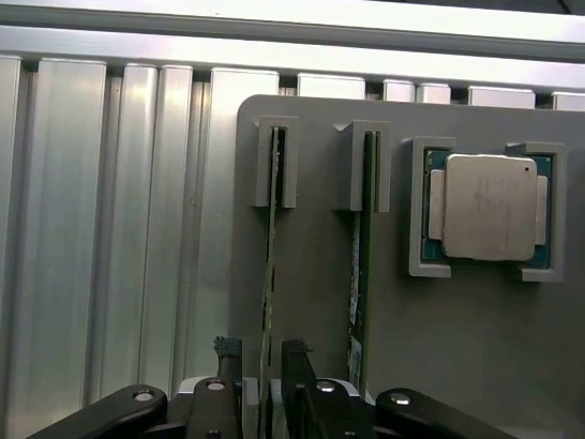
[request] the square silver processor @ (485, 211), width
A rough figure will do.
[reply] 2 inches
